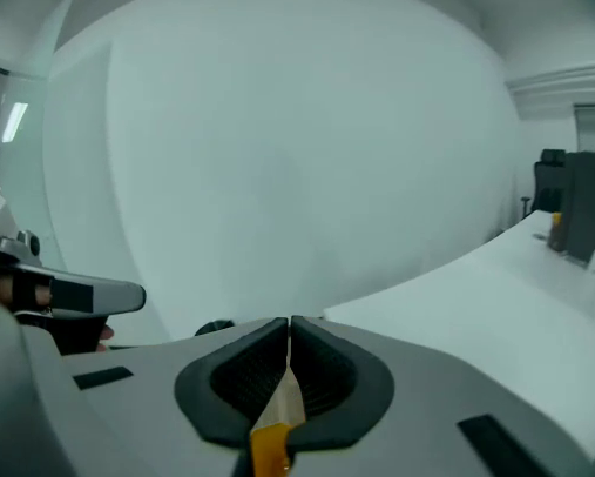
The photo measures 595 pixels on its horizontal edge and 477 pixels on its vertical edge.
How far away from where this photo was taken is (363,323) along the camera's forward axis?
9.99 inches

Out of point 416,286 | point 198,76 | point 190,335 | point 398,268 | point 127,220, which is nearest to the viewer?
point 416,286

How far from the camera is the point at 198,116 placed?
70.0 cm

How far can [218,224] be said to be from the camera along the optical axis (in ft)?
2.862

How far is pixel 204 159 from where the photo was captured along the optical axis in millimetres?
769

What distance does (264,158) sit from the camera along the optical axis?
32.48 inches

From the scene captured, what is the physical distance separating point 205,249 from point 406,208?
1.261m

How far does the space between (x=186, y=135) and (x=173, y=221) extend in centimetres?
44.9

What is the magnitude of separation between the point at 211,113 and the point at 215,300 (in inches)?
40.43

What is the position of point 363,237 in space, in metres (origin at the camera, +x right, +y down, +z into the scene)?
(0.405, -0.002, 1.058)

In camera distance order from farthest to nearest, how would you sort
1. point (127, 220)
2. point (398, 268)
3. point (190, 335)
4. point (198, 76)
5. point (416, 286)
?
1. point (398, 268)
2. point (190, 335)
3. point (127, 220)
4. point (198, 76)
5. point (416, 286)

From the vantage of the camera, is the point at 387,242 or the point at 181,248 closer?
the point at 181,248

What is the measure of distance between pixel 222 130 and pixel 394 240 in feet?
4.010

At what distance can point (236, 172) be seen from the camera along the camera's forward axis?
32.23 inches

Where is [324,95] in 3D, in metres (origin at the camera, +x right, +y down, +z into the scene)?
(0.149, -0.759, 0.779)

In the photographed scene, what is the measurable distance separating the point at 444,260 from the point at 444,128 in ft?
3.533

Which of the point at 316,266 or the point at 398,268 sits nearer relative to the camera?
the point at 316,266

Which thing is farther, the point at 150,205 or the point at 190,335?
the point at 190,335

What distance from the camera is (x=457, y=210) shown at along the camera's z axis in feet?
3.879

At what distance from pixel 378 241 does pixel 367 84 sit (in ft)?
3.191

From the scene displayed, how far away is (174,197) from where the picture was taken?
0.787 meters

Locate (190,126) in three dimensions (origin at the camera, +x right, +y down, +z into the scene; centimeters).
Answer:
(-53.4, -55.6, 70.5)

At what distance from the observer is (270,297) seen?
1.045m
